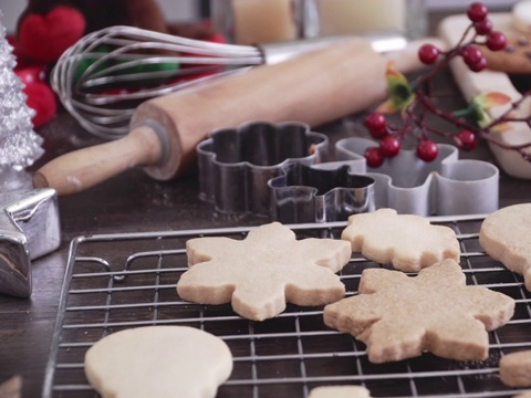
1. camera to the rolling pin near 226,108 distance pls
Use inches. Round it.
Roughly 40 inches.
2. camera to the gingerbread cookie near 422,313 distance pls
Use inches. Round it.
Roughly 31 inches.
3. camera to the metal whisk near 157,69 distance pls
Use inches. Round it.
Roughly 45 inches.
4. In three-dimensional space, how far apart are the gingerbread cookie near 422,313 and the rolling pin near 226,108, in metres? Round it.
Somewhere around 0.29 metres.
